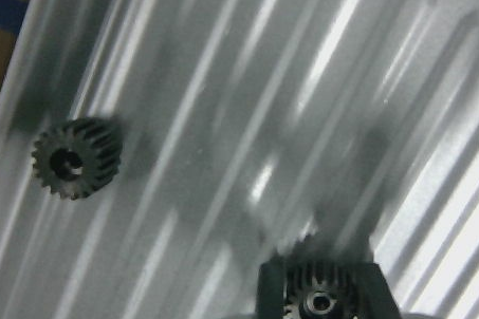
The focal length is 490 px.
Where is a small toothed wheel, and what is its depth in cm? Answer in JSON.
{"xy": [76, 154], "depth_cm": 13.7}
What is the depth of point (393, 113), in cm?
14.1
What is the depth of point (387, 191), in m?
0.147
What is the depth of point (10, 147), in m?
0.144
